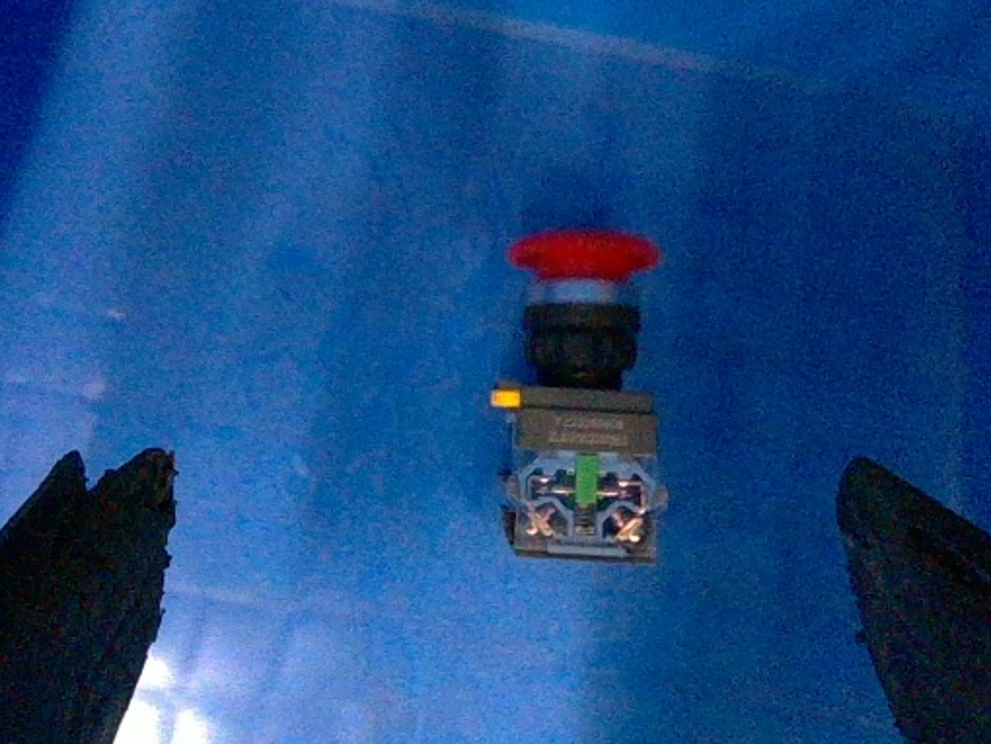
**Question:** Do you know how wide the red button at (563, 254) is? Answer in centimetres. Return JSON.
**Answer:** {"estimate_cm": 1.3}

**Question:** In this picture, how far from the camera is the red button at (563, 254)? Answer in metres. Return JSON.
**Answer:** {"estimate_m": 0.220}

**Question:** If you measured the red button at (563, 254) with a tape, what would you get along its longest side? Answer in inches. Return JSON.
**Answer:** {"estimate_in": 1.7}

